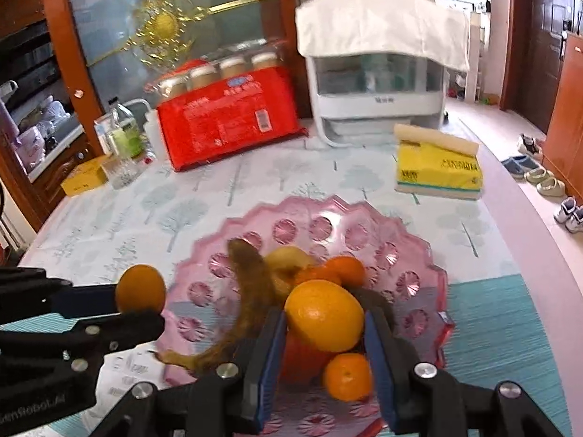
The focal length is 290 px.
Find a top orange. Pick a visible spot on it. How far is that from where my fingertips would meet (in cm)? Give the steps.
Where the fingertips would meet: pixel (327, 319), depth ≈ 12.9 cm
Top orange: pixel (348, 267), depth ≈ 27.8 cm
Ahead = object depth - fingertip depth = 27.8 - 12.9 = 14.9 cm
Right of the fingertips ≈ 2.2 cm
Down from the fingertips ≈ -1.0 cm
Total distance = √(ahead² + right² + down²) = √(14.9² + 2.2² + (-1.0)²) = 15.1 cm
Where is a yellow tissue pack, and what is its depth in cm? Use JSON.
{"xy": [430, 169], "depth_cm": 39.1}
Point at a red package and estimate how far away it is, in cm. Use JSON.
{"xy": [248, 109], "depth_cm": 52.1}
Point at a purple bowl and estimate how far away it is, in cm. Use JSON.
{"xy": [309, 423], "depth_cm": 19.2}
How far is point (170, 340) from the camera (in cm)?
22.9
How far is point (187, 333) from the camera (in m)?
0.250
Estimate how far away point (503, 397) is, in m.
0.061
